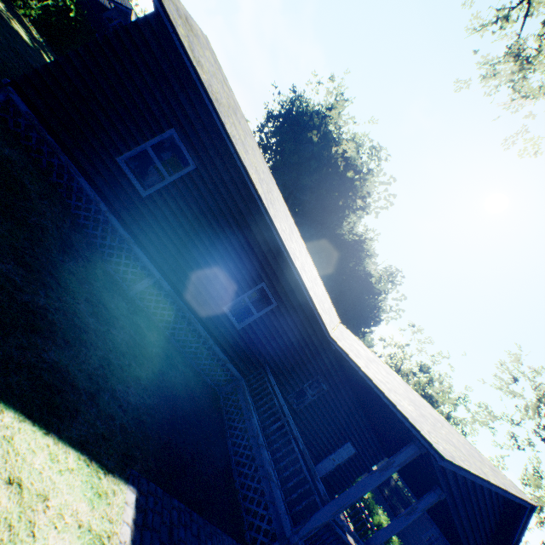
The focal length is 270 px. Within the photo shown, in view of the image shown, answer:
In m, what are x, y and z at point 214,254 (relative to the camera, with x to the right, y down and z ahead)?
(-1.75, -0.55, 8.20)

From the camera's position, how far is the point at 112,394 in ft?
15.9

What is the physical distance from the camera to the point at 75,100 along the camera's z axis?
6059 mm

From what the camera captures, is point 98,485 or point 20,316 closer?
point 98,485

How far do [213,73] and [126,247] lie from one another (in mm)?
5485

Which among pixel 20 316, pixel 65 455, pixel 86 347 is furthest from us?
pixel 86 347

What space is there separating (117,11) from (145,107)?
1370 inches

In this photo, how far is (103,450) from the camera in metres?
3.98

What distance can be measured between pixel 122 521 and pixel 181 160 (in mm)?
16143

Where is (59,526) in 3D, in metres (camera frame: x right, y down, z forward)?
(-2.28, 2.71, 2.91)

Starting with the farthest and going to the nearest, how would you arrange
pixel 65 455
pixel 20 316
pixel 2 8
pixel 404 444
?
1. pixel 2 8
2. pixel 404 444
3. pixel 20 316
4. pixel 65 455

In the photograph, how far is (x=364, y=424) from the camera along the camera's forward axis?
526 inches

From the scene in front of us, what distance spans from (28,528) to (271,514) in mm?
5284

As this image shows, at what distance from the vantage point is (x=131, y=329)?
682cm

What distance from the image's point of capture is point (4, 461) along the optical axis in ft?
9.18

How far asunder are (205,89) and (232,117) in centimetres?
231

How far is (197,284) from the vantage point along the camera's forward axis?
8352mm

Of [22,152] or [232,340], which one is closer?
[22,152]

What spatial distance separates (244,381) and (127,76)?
9.52 metres

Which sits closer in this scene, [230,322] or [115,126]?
[115,126]

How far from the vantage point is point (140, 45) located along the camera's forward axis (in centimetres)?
610

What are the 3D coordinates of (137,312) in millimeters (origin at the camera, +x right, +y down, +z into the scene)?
(-3802, 1115, 7676)

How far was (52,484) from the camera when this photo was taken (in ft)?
10.1
